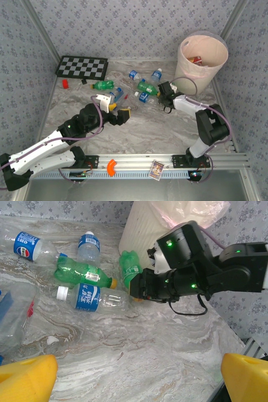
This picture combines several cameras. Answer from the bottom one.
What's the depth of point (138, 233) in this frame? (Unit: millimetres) 506 millimetres.
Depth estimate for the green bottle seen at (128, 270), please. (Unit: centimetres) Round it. 45 centimetres.
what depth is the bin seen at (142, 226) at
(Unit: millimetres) 483 millimetres.
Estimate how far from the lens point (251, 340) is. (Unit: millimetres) 647 millimetres.
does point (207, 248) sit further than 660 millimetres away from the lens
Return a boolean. False
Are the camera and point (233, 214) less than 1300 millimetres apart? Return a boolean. True
